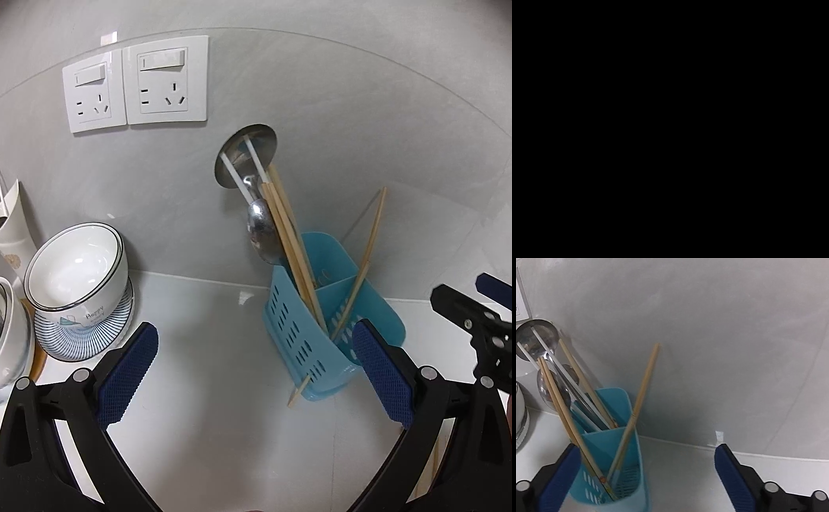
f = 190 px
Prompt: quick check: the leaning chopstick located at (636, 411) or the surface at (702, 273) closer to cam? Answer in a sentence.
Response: It's the surface at (702, 273).

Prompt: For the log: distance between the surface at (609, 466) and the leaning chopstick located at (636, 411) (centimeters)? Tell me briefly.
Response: Looks like 9.8 centimetres.

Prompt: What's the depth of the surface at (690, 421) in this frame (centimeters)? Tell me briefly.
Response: Estimated at 29.5 centimetres.

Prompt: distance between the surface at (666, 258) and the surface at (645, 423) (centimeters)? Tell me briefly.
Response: Straight line: 25.4 centimetres.

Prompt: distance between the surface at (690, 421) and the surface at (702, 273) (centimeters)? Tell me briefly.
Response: Best guess: 21.0 centimetres.

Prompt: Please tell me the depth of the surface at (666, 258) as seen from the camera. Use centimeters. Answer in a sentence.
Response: It's 15.4 centimetres away.

